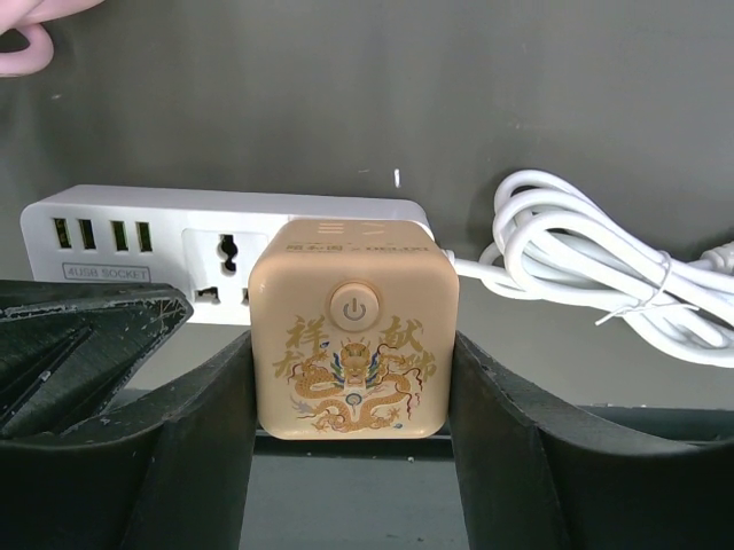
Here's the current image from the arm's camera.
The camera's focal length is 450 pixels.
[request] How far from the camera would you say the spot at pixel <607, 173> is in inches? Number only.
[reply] 7.8
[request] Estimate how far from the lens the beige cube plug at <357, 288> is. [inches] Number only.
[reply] 4.6
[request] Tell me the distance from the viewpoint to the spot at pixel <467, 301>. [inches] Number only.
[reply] 8.7
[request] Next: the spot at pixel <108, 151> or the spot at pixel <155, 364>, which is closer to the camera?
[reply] spot at pixel <108, 151>
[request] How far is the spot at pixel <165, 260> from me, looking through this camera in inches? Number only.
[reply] 7.0
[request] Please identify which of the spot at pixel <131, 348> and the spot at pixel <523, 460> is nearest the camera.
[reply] spot at pixel <523, 460>
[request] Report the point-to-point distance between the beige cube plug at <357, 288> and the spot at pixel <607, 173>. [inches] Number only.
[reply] 5.7
